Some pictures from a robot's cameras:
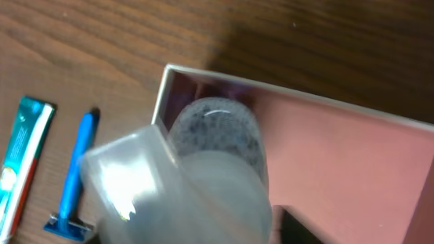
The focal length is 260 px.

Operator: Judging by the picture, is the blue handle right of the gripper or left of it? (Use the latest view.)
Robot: Left.
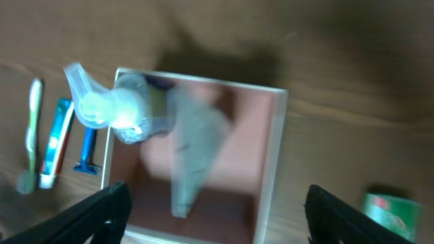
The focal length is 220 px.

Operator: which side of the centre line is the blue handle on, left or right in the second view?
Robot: Left.
